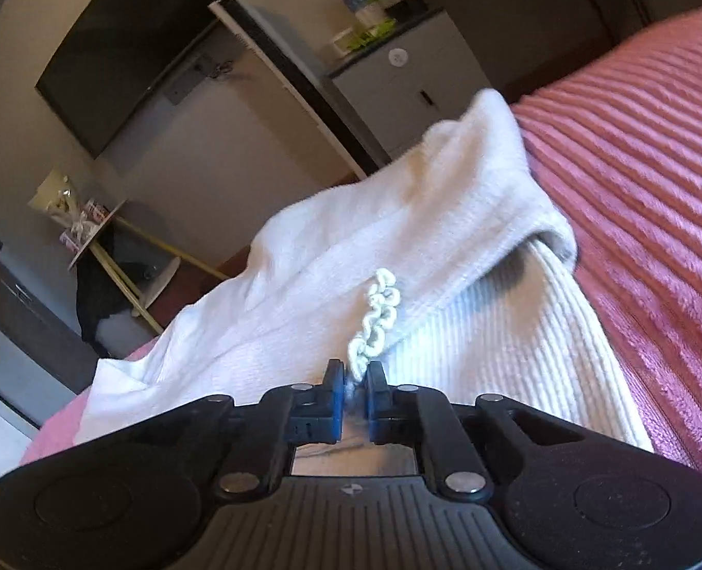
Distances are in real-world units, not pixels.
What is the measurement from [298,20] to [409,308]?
1.444 metres

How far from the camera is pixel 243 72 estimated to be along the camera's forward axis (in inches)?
54.09

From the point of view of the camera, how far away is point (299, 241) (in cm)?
34.6

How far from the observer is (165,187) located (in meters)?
1.672

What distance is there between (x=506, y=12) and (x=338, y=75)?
0.800 m

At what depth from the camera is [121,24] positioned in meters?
1.115

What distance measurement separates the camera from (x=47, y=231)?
69.41 inches

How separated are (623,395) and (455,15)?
1.546 metres

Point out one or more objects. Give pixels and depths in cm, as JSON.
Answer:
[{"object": "dark television", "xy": [126, 40], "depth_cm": 116.1}]

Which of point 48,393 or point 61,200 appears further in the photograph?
point 48,393

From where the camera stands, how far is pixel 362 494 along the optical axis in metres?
0.055

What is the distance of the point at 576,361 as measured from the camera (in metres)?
0.129

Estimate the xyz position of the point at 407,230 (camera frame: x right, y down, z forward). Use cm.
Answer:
(3.5, -3.4, 23.6)

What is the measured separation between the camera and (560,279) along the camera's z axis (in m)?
0.157

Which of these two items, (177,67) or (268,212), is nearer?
(177,67)

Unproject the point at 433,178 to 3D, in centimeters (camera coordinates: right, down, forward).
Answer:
(5.6, -7.2, 25.1)

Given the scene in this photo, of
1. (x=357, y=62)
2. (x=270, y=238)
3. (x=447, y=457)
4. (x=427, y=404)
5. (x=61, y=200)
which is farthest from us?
(x=61, y=200)

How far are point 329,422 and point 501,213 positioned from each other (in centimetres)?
14.3
